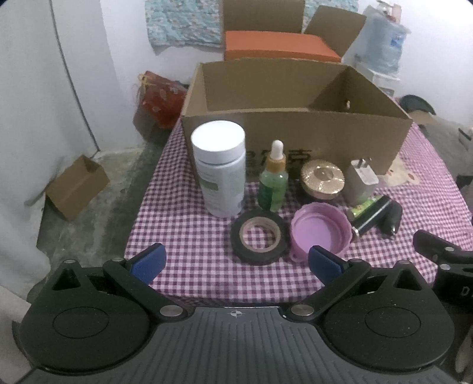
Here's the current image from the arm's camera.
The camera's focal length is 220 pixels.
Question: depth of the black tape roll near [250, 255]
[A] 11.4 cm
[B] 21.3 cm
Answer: B

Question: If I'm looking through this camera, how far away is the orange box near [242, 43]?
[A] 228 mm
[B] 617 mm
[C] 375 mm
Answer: B

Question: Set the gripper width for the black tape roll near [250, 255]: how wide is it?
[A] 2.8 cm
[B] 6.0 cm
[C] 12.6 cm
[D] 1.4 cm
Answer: B

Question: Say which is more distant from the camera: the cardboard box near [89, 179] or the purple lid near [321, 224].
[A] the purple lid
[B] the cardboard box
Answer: B

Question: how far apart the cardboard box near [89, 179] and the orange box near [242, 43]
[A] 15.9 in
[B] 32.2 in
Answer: B

